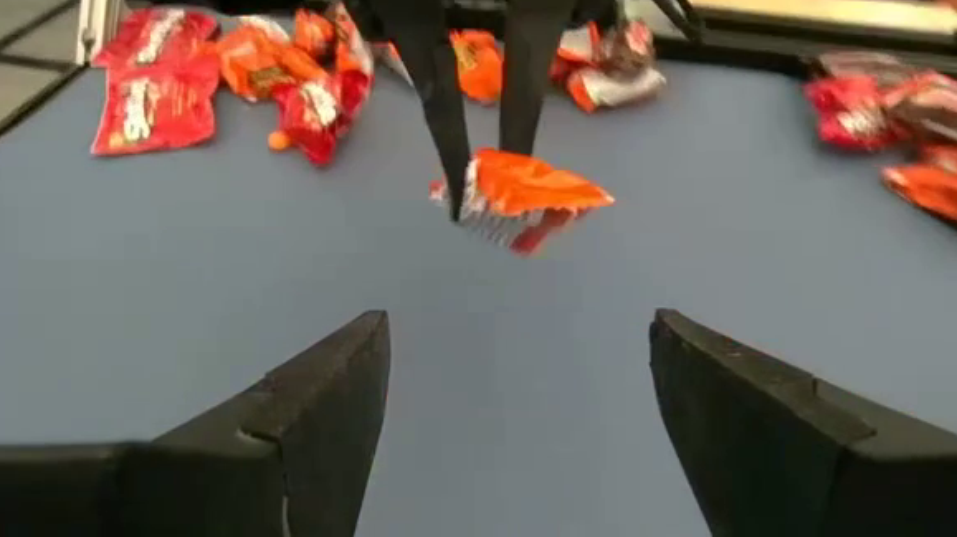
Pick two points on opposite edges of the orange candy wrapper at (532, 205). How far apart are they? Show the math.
Actual size ≈ 2.3 cm
Edges: (514, 252), (548, 166)
Size in pixels = sqrt((548 - 514)^2 + (252 - 166)^2) = 92 px
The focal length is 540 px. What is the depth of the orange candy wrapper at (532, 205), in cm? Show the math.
Depth = focal length * actual size / size in pixels = 540 * 2.3 / 92 = 13.5 cm
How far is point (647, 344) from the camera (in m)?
0.251
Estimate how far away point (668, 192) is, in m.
0.326
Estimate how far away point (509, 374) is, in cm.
23.7
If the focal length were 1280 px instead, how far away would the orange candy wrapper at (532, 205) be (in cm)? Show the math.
Depth = focal length * actual size / size in pixels = 1280 * 2.3 / 92 = 32.0 cm
